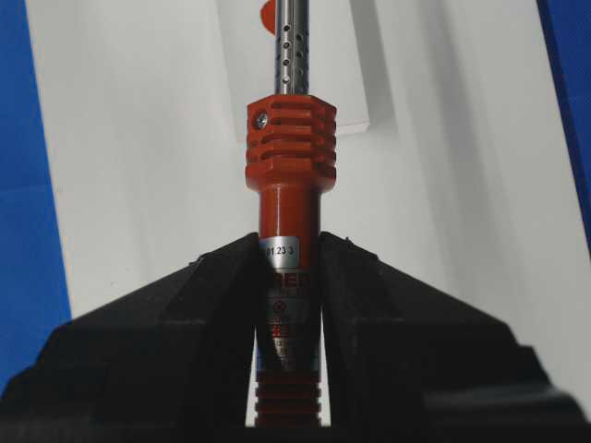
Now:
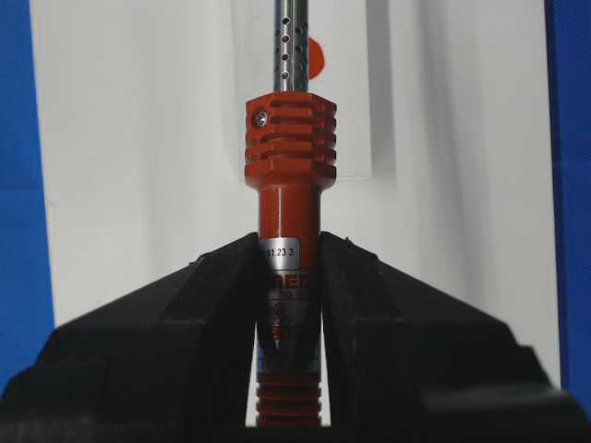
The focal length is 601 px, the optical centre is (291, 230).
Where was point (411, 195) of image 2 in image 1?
[413, 144]
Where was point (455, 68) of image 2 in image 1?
[442, 16]
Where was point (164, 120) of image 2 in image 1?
[161, 100]
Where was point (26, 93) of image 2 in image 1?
[28, 92]
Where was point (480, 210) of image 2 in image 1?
[487, 151]
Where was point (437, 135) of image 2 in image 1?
[432, 82]
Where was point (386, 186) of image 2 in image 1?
[387, 138]
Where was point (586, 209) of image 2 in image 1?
out of view
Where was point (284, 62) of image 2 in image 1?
moved
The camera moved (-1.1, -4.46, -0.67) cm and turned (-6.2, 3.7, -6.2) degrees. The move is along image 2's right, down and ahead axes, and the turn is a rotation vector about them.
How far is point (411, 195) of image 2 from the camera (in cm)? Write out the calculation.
Same point in image 1: (413, 144)
Lens distortion: small
With the camera's turn undone = (413, 144) rotated by (6.2, -3.7, 6.2) degrees = (387, 90)
Disparity in y = 90 - 195 = -105 px
Pixels from centre = 90 - 230 = -140 px
Depth = (focal length * move down - pixels from centre * move ahead) / disparity = (601 * (-4.46) - (-140) * (-0.67)) / (-105) = (-2680.46 - 93.8) / (-105) = -2774.26 / (-105) = 26.4 cm
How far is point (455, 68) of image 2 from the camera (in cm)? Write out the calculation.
Same point in image 1: (442, 16)
Lens distortion: small
With the camera's turn undone = (442, 16) rotated by (6.2, -3.7, 6.2) degrees = (433, -40)
Disparity in y = -40 - 68 = -108 px
Pixels from centre = -40 - 230 = -270 px
Depth = (focal length * move down - pixels from centre * move ahead) / disparity = (601 * (-4.46) - (-270) * (-0.67)) / (-108) = (-2680.46 - 180.9) / (-108) = -2861.36 / (-108) = 26.5 cm
